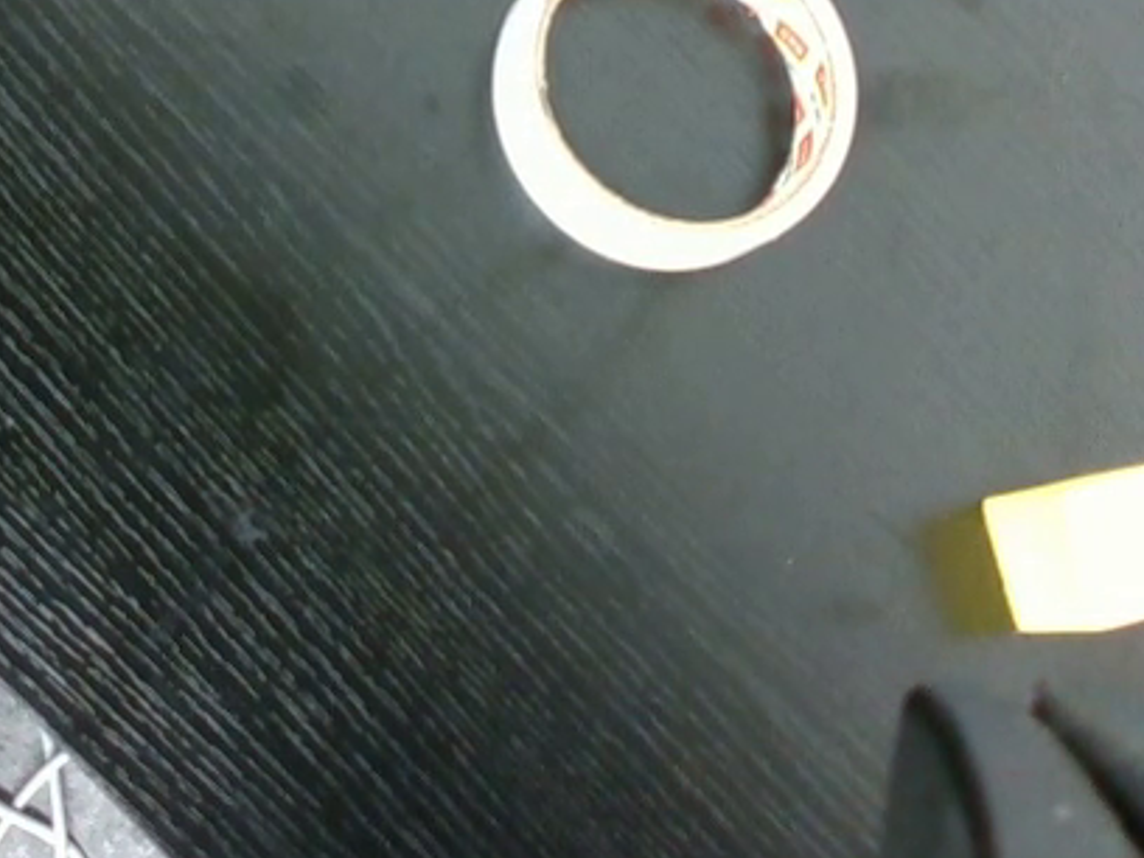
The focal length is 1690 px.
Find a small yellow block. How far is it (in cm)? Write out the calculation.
Position in the image: (1108, 550)
Edge pixels: (1087, 474), (1122, 627)
Size in the image = √((1122 − 1087)² + (627 − 474)²) = 157 px
Real size ≈ 3.9 cm
Distance = focal length × real size ÷ size in the image = 1690 × 3.9 ÷ 157 = 42.0 cm
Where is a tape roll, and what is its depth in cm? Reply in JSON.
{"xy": [677, 88], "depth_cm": 47.2}
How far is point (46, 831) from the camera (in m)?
1.159
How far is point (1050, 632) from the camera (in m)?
0.466
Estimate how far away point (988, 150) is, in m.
0.489
